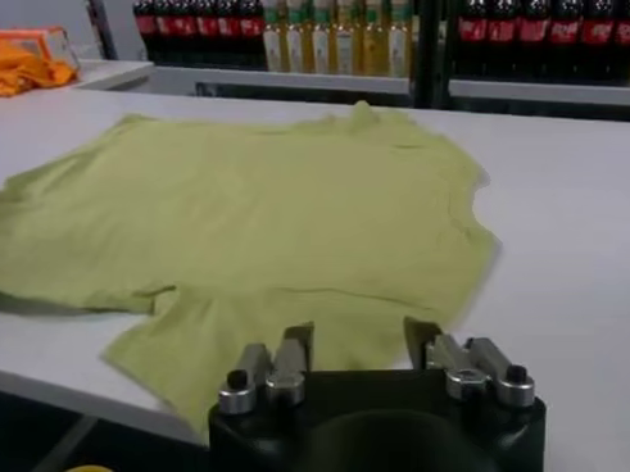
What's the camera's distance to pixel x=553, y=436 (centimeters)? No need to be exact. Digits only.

21

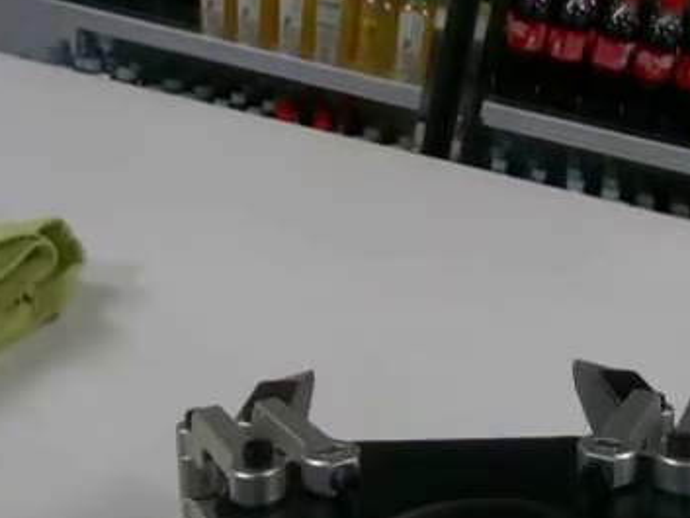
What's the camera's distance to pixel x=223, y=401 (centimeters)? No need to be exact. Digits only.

33

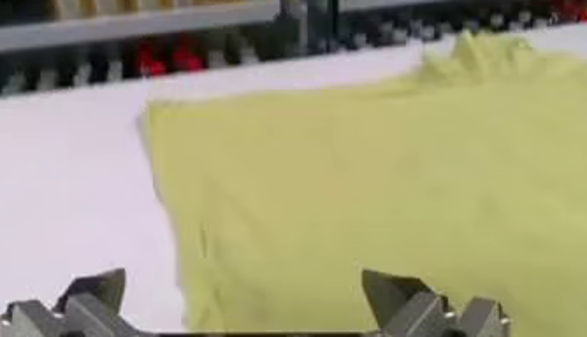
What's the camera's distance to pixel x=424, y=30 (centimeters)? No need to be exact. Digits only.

133

